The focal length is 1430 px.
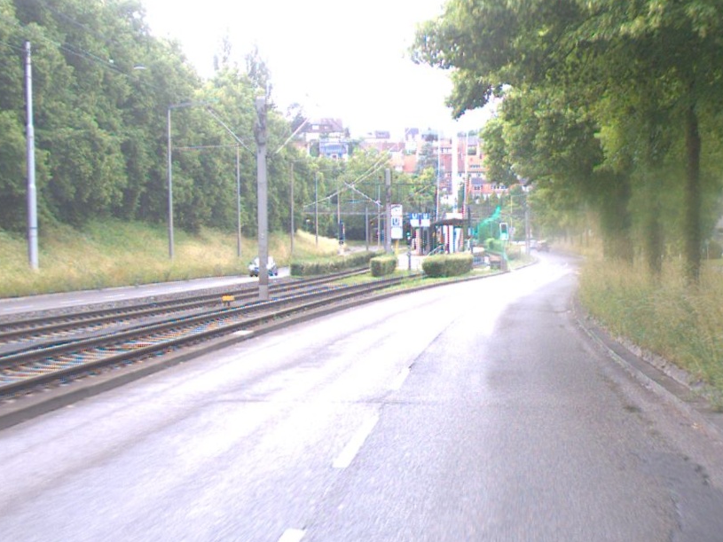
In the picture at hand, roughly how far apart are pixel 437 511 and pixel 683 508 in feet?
5.26

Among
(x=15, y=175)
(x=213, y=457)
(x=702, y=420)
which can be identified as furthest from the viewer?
(x=15, y=175)

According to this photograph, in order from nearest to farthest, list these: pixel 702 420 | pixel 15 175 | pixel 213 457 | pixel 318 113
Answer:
pixel 213 457 → pixel 702 420 → pixel 318 113 → pixel 15 175

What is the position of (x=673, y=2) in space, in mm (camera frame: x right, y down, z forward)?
(3568, -2934, 16097)

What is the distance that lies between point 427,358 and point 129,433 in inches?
374

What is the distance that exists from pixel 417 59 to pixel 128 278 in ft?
205

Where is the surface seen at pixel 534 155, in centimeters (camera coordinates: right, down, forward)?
(518, -328, 4259)

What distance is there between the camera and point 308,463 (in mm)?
11172

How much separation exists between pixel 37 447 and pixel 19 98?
6112 centimetres

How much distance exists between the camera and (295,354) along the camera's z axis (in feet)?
76.0

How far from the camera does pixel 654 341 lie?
20.6 meters

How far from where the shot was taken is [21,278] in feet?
208

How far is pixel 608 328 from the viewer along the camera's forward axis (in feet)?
93.4

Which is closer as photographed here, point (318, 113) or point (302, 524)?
point (302, 524)

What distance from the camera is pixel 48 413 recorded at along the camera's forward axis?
46.6 ft

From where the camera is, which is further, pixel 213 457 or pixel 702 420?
pixel 702 420

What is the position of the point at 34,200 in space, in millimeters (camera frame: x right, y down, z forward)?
(-14609, -3054, 66542)

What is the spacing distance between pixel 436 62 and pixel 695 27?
13.8 ft

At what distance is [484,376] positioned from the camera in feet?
62.4

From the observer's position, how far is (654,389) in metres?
17.2

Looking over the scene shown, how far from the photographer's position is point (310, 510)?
8.84m

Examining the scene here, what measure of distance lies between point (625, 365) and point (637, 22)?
639cm
